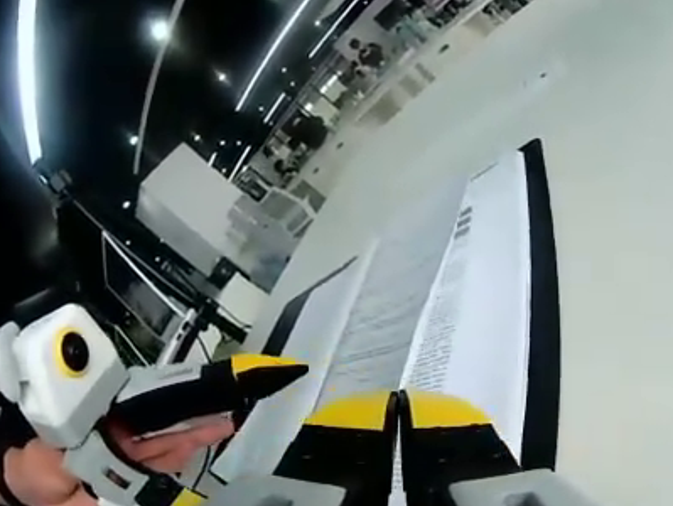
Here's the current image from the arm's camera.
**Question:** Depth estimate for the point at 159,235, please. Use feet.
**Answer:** Approximately 15.3 feet.

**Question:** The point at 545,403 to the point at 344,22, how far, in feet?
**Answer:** Approximately 20.7 feet.

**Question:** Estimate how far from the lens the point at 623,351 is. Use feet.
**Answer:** Approximately 0.3 feet.

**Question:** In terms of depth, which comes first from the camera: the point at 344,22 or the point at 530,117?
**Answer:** The point at 530,117.

